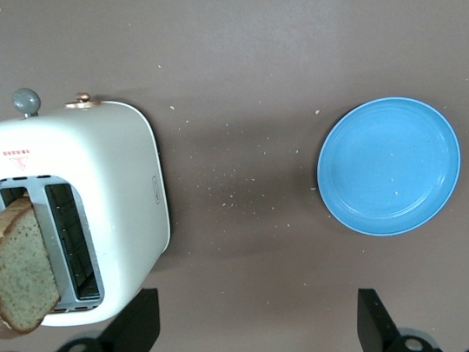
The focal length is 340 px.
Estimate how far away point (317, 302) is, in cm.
54.7
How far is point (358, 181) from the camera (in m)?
0.484
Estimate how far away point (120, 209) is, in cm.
35.5
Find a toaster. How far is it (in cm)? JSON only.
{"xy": [83, 160], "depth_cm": 31.4}
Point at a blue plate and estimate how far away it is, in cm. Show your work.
Pixel: (391, 159)
Opposite edges: (318, 166), (459, 166)
Apparent span = 459 - 318 = 141 px
Physical span ≈ 19.8 cm
Distance = focal length × physical span / apparent span = 340 × 19.8 / 141 = 47.7 cm
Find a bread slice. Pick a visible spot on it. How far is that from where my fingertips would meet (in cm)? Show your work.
Where the fingertips would meet: pixel (259, 295), depth ≈ 16.4 cm
Bread slice: pixel (29, 295), depth ≈ 30.7 cm
Forward = object depth - fingertip depth = 30.7 - 16.4 = 14.3 cm
Right of the fingertips ≈ -22.1 cm
Down from the fingertips ≈ 5.5 cm
Straight-line distance = √(forward² + right² + down²) = √(14.3² + (-22.1)² + 5.5²) = 26.9 cm
